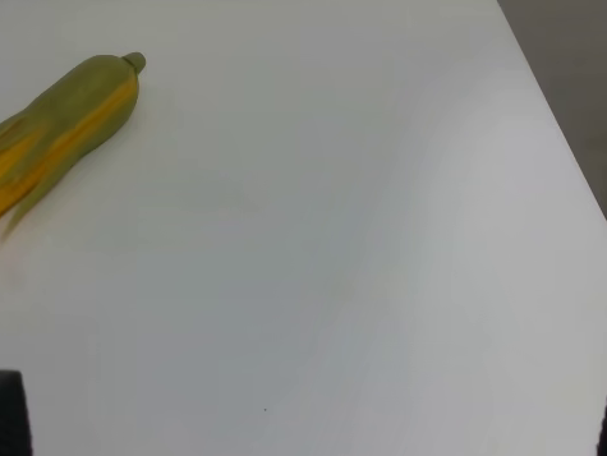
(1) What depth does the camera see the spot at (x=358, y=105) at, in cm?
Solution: The z-distance from the camera to the spot at (x=358, y=105) is 58.5 cm.
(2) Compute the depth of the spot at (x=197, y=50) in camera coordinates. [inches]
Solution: The estimated depth of the spot at (x=197, y=50) from the camera is 24.6 in.
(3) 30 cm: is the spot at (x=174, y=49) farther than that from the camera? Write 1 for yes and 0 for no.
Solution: 1
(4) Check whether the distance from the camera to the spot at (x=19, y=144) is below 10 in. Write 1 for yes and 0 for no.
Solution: 0
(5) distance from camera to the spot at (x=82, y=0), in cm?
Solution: The depth of the spot at (x=82, y=0) is 66.4 cm.
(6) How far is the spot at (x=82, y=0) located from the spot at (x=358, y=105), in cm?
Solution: A string stretched from the spot at (x=82, y=0) to the spot at (x=358, y=105) would measure 26.4 cm.
